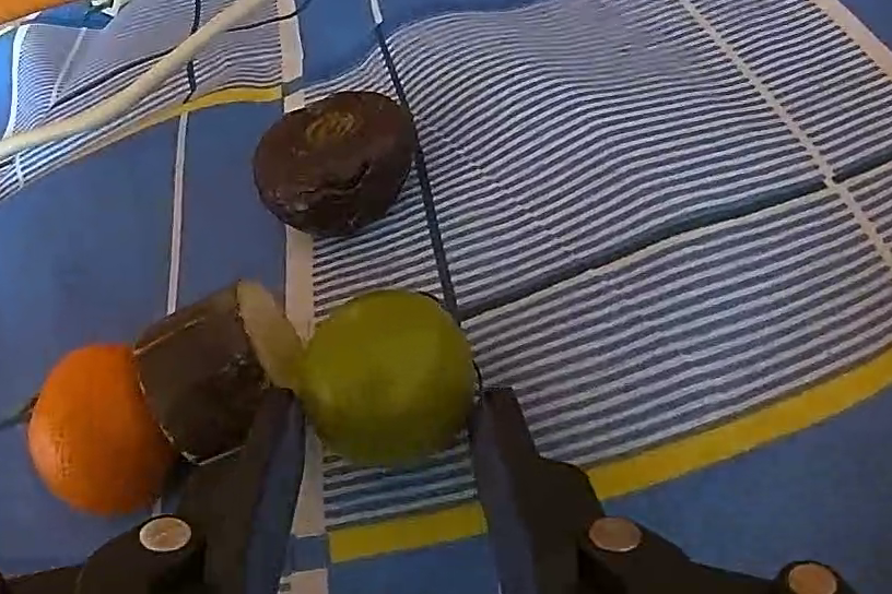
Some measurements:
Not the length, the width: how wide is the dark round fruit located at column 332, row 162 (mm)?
I'd say 43 millimeters.
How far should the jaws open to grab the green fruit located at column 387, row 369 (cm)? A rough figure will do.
roughly 3 centimeters
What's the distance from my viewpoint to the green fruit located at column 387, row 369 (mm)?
Its depth is about 109 millimeters.
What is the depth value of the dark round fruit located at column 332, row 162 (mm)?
Approximately 166 millimeters.
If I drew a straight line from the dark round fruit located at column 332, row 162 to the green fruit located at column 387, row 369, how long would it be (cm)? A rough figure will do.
Close to 7 centimeters.
